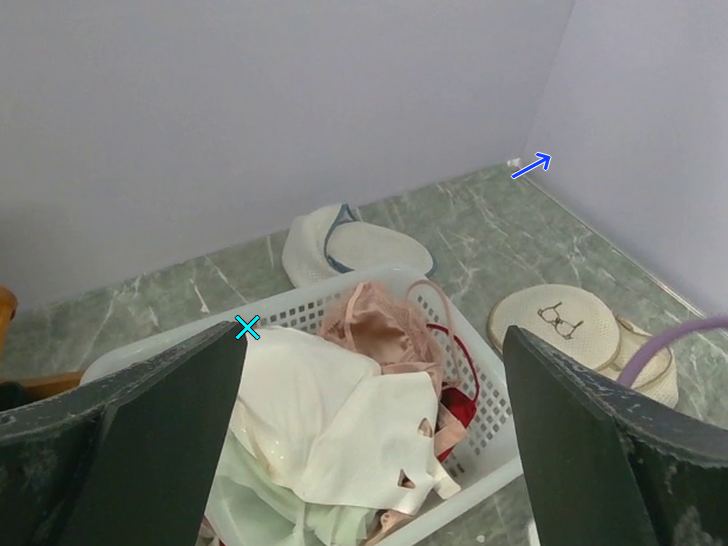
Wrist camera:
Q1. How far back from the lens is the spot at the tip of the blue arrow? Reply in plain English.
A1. From the viewpoint of this photo, the spot at the tip of the blue arrow is 0.927 m away.

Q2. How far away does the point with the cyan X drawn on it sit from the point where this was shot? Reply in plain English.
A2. The point with the cyan X drawn on it has a depth from the camera of 0.512 m.

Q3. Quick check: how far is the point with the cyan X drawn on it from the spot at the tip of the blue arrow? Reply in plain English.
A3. distance from the point with the cyan X drawn on it to the spot at the tip of the blue arrow is roughly 0.673 m

